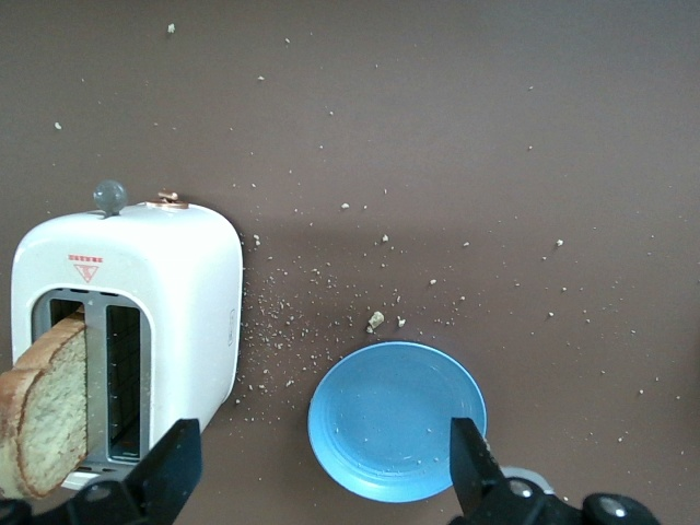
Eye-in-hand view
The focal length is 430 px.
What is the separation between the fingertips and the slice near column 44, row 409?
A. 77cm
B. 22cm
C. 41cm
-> B
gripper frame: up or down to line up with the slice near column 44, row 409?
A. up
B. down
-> B
